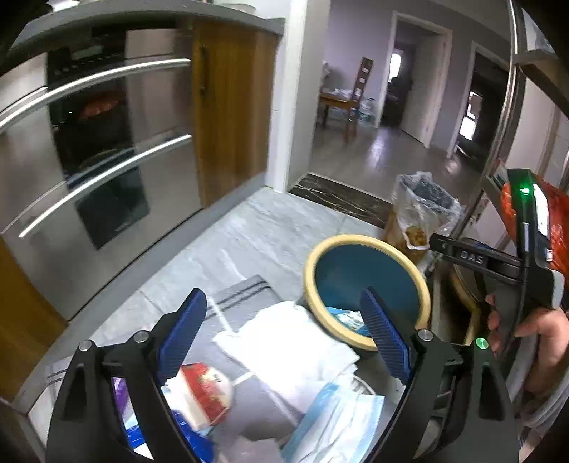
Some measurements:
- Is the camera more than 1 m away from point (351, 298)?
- no
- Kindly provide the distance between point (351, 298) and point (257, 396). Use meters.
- approx. 0.384 m
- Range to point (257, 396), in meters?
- approx. 0.244 m
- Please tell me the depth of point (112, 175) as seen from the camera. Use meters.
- approx. 0.354 m
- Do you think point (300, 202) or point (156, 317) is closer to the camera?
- point (156, 317)
